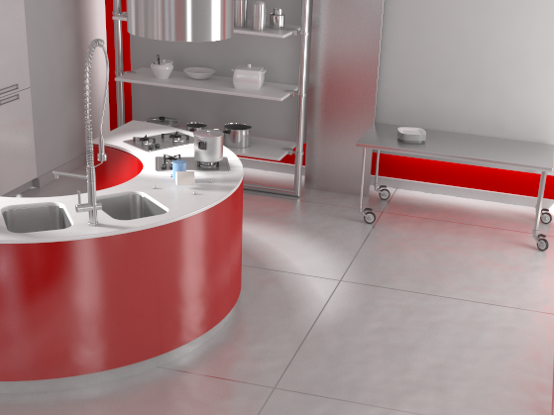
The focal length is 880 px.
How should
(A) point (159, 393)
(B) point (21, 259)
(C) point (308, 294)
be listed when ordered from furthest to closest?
(C) point (308, 294) > (A) point (159, 393) > (B) point (21, 259)

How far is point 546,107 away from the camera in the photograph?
7.18 metres

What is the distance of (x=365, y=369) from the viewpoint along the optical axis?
500 centimetres

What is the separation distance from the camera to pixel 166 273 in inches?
189

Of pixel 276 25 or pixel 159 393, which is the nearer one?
pixel 159 393

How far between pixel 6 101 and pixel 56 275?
3.11 metres

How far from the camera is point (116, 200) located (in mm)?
5073

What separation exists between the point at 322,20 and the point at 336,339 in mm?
3197

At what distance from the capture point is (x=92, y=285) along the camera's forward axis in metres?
4.57

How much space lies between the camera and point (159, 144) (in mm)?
5920

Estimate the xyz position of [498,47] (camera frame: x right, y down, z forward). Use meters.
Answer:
(1.82, -1.32, 7.15)

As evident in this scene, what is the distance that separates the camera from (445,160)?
7594 millimetres

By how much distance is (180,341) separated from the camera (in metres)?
5.01

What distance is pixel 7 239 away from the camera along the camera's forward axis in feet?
14.4

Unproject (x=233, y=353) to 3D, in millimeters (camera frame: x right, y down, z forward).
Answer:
(-252, 851, 5151)

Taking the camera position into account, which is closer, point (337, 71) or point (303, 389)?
point (303, 389)

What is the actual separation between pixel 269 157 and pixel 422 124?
1359 millimetres

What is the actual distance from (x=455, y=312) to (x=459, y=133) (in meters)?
2.19

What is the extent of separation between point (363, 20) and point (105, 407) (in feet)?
13.5

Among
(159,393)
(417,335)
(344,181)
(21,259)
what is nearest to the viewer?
(21,259)

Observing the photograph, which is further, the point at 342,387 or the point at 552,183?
the point at 552,183

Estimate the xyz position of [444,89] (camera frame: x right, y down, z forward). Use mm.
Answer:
(1420, -1002, 7401)

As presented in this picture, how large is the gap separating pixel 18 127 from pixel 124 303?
3.19 meters
